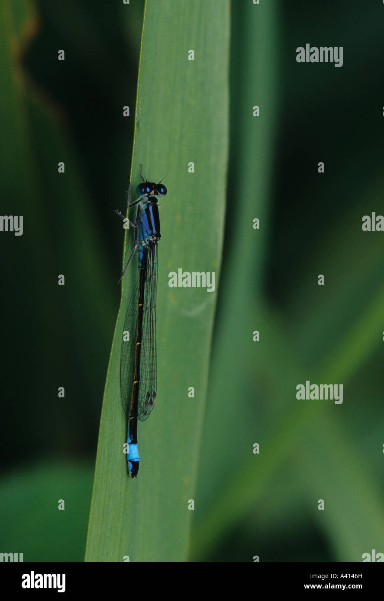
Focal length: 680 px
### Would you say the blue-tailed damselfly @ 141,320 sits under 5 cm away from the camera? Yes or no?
No

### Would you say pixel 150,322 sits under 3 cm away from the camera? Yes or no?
No

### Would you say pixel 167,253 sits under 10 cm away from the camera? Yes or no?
Yes

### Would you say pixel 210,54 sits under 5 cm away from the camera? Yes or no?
No

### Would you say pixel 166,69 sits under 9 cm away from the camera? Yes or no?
Yes

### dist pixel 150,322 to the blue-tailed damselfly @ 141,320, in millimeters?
Roughly 1 mm in a straight line.

